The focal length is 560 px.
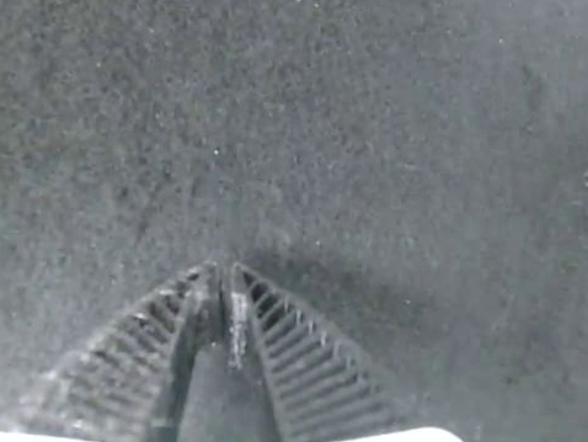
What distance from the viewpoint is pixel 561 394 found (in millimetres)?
145

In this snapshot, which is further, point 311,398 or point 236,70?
point 236,70

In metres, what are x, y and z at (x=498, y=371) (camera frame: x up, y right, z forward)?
(-0.036, 0.050, 0.143)

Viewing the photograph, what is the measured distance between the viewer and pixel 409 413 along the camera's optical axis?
93mm

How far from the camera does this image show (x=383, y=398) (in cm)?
9.6

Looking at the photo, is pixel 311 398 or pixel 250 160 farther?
pixel 250 160

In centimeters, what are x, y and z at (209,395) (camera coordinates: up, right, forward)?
(-4.1, -2.0, 13.3)

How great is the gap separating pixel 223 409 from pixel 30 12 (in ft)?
0.345

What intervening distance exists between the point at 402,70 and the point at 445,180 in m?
0.029

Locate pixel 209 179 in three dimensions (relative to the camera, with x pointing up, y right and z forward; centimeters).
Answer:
(1.0, -2.0, 13.4)

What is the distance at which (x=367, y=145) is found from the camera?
13.9 cm

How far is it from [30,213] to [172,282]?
0.131ft

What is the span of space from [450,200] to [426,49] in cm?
3.8

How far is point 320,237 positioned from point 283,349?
3.8 centimetres

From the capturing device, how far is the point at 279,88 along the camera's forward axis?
13.6cm

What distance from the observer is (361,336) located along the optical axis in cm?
14.0

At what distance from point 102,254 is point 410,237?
2.95 inches

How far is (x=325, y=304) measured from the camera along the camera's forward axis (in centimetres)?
13.8

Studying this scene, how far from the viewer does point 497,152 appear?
144 millimetres

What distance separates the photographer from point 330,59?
0.138m

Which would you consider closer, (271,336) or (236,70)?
(271,336)
